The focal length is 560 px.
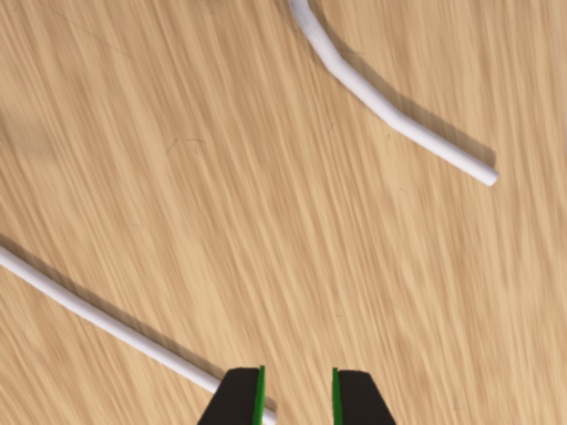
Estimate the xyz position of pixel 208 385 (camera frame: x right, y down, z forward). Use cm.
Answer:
(-2.3, 5.3, 17.3)

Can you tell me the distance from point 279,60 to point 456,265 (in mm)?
75

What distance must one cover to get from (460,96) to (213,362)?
0.349ft

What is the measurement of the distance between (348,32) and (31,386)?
0.484 feet

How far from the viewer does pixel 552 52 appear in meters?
0.137

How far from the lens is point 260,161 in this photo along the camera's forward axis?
15.1 centimetres

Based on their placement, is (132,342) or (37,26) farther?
(132,342)

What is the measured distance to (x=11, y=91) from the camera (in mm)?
148

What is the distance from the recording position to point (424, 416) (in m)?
0.177

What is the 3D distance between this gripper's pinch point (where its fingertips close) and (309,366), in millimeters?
59

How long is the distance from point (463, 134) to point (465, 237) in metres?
0.029

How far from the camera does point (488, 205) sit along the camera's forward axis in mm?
151

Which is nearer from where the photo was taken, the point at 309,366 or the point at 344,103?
the point at 344,103

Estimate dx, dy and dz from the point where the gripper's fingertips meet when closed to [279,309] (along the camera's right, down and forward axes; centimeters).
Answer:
(-0.4, -0.6, 5.1)

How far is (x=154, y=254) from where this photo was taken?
0.533 feet

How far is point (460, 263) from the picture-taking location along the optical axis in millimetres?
158

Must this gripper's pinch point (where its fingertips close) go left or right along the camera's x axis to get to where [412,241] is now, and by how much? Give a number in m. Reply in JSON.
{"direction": "right", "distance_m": 0.033}

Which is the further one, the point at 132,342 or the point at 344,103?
the point at 132,342

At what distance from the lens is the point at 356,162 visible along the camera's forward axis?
0.489 ft

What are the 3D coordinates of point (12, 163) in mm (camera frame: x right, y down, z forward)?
(-75, -14, 155)

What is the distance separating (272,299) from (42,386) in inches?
3.26

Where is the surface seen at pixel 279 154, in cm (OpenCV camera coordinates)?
(-0.1, -1.6, 15.0)

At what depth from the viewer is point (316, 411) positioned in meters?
0.179
